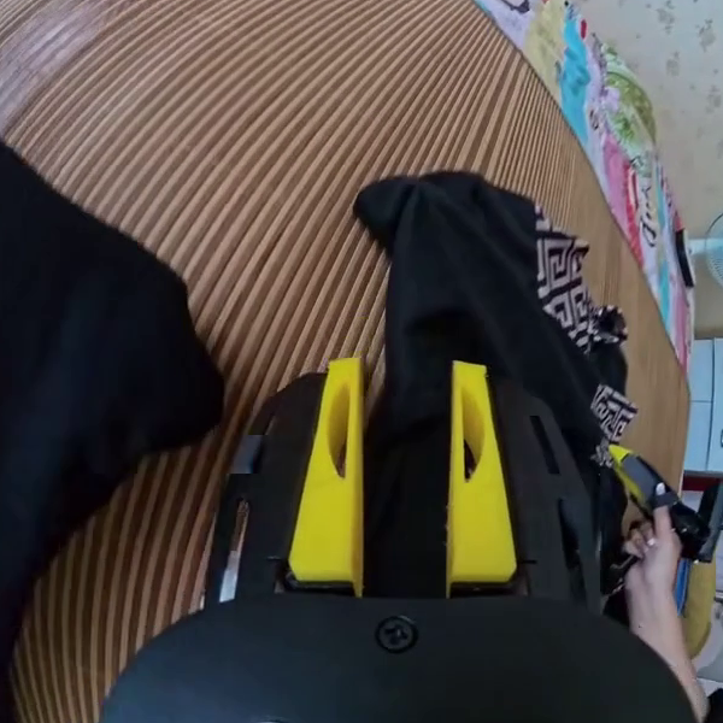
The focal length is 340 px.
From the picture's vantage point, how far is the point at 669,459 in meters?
0.674

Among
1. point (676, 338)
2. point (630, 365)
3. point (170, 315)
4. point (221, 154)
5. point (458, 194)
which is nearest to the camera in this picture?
point (170, 315)

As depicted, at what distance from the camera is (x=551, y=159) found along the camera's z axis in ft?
1.118

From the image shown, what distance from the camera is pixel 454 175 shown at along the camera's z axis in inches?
8.94

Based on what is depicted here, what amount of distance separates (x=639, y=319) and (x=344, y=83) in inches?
25.74

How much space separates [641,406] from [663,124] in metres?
1.062

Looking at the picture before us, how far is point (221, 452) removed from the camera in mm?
151

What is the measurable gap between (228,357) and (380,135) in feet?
0.577

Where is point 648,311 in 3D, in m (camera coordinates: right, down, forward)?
(0.621, -0.116, 0.566)

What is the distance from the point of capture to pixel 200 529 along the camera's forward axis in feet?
0.466

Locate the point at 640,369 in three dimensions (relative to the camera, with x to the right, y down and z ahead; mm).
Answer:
(532, 12, 512)

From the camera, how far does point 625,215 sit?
521 millimetres

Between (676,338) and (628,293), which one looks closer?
(628,293)

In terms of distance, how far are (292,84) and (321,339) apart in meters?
0.164

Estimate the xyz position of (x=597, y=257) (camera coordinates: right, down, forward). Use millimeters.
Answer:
(341, -158, 409)

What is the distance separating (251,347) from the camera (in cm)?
16.4

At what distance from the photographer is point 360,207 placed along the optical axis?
7.36 inches

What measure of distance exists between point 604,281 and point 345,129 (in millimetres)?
441

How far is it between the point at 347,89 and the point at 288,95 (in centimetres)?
4.7

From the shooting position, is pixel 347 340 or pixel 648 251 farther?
pixel 648 251

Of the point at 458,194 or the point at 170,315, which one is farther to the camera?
the point at 458,194

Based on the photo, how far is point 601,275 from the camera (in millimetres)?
416

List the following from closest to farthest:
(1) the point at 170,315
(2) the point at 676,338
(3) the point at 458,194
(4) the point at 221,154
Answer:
(1) the point at 170,315 → (4) the point at 221,154 → (3) the point at 458,194 → (2) the point at 676,338
